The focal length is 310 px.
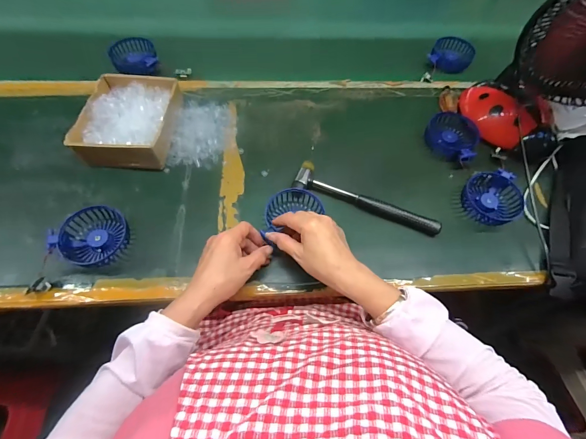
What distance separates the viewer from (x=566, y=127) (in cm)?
57.5

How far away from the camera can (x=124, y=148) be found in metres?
0.48

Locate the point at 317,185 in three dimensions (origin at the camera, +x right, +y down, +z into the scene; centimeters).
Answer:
(4.0, -5.5, 50.2)

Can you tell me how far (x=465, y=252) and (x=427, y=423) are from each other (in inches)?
12.78

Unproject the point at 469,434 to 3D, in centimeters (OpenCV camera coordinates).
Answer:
(12.6, 15.3, 22.1)

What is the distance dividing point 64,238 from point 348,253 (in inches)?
15.59

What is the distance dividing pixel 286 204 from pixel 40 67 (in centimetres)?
95.0

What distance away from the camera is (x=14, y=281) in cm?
44.3

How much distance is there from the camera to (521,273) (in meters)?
0.46

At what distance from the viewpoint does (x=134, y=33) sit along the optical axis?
0.96 meters

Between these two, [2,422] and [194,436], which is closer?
[194,436]

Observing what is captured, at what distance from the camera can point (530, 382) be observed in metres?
0.31

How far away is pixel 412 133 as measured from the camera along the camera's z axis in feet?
1.91

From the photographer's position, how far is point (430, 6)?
97.2 cm

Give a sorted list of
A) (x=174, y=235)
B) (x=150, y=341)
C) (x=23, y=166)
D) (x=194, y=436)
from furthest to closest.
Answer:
1. (x=23, y=166)
2. (x=174, y=235)
3. (x=150, y=341)
4. (x=194, y=436)

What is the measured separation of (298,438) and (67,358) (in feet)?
3.38

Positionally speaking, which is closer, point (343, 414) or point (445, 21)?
point (343, 414)

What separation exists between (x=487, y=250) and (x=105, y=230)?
57.9 centimetres

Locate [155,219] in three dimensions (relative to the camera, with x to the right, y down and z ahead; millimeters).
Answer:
(-215, 0, 486)

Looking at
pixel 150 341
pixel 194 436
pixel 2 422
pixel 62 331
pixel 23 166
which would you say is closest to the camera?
pixel 194 436

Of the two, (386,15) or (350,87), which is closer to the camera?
(350,87)

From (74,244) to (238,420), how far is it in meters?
0.37

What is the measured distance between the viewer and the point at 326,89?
2.024 ft
